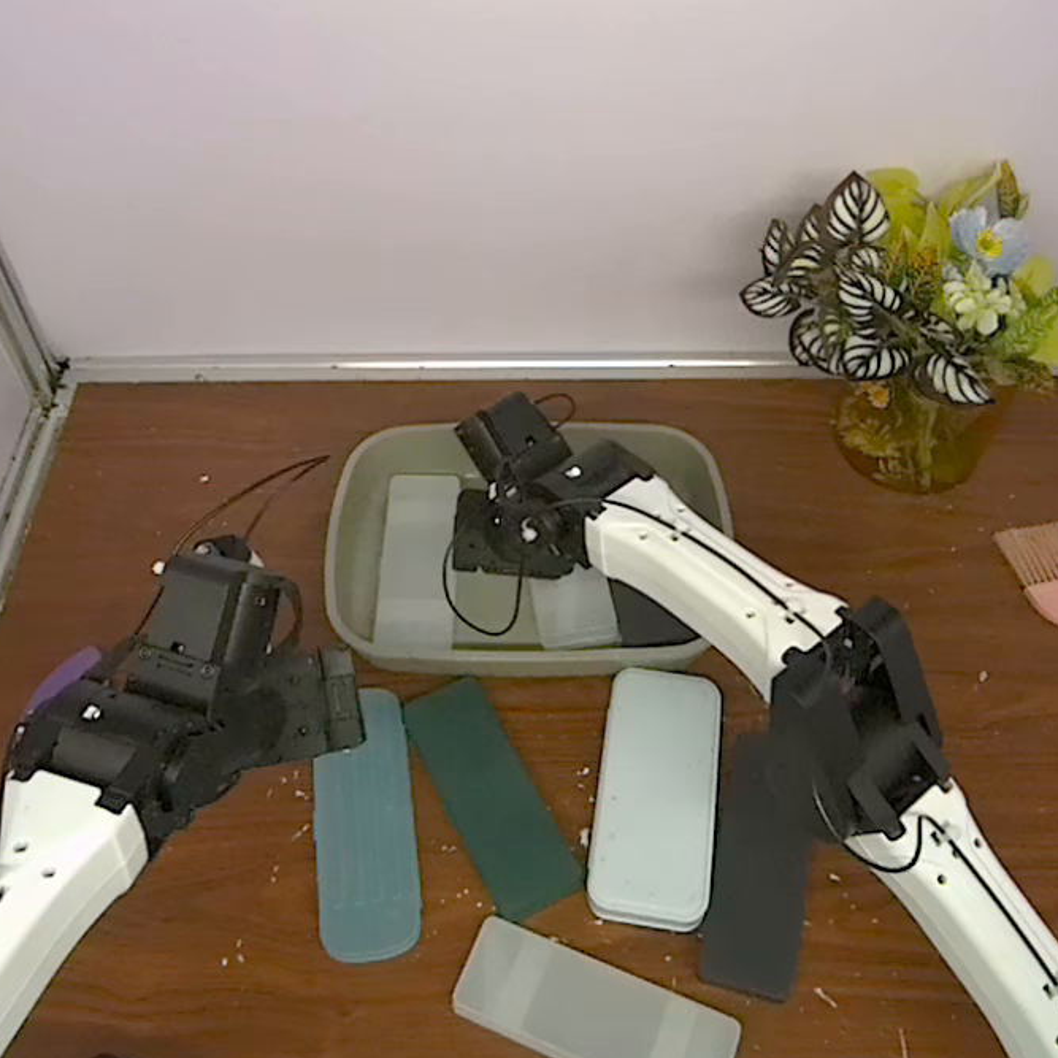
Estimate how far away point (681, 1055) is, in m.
0.788
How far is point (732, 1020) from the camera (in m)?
0.795
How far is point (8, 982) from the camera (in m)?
0.466
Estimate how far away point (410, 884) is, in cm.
87.0
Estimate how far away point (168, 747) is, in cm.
54.4
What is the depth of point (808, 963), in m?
0.849
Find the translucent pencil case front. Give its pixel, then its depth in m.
(617, 1028), 0.804 m
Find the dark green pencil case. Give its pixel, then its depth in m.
(516, 849), 0.899 m
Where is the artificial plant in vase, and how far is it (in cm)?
(927, 311), 93.1 cm
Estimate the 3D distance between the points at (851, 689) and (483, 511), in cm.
35.4
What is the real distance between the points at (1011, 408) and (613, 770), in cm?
51.1
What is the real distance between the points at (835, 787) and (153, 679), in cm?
38.5
